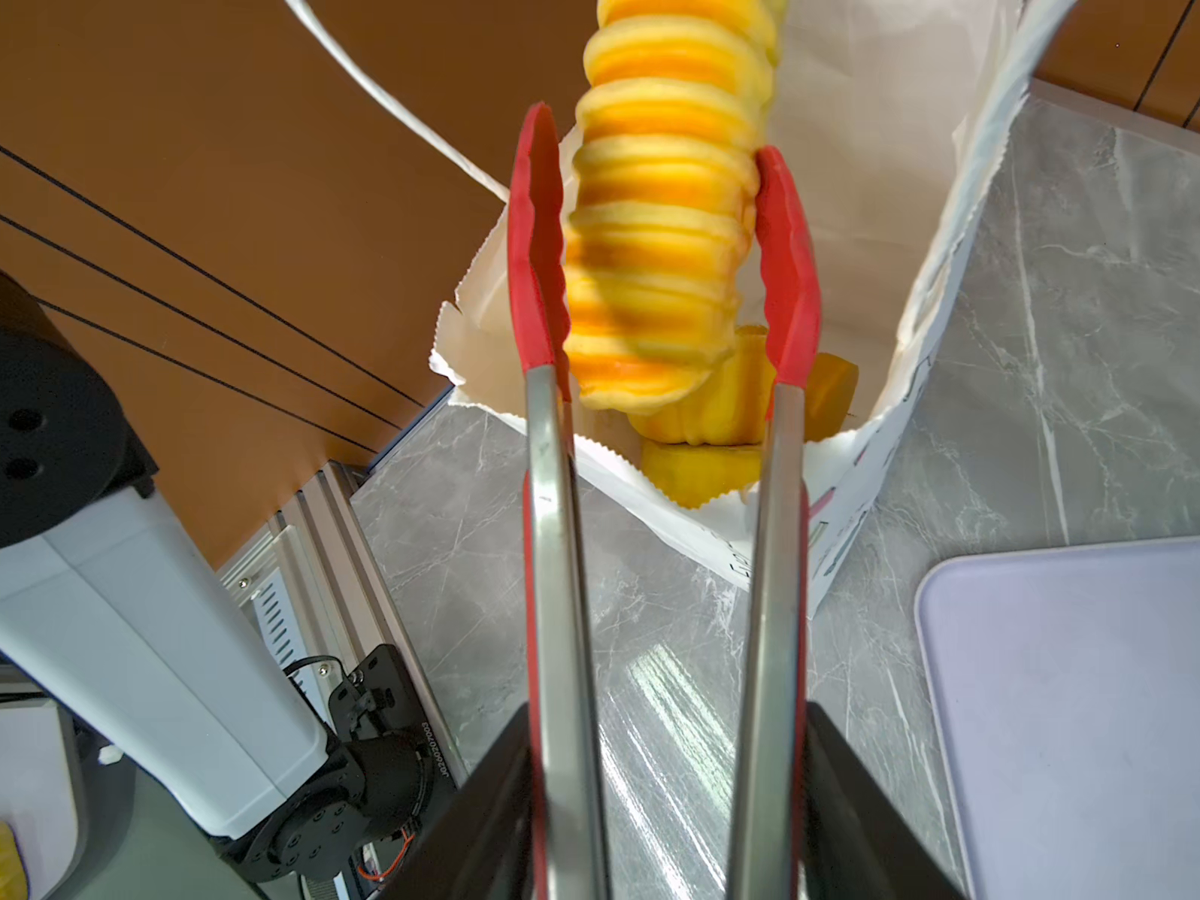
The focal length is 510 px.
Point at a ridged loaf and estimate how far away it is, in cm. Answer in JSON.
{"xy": [662, 257], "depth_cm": 12.3}
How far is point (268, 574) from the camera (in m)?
0.520
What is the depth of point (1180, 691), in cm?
27.8
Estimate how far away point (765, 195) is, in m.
0.131
